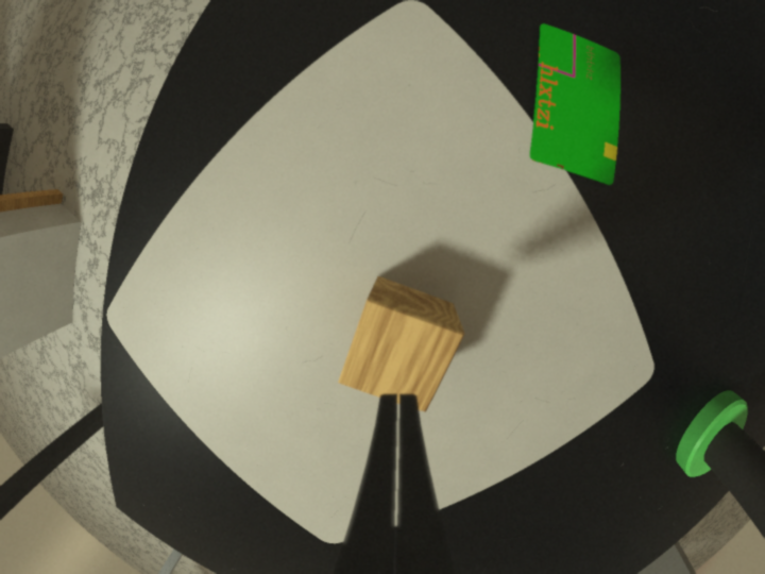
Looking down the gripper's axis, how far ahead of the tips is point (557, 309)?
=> About 7.5 cm.
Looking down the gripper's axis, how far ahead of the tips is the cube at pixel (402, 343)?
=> About 3.6 cm.
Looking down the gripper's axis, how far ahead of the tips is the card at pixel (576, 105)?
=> About 7.5 cm.
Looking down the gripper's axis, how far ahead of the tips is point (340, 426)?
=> About 8.0 cm.
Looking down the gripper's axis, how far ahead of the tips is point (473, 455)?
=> About 7.6 cm.
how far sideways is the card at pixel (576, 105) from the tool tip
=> 9.6 cm to the right.
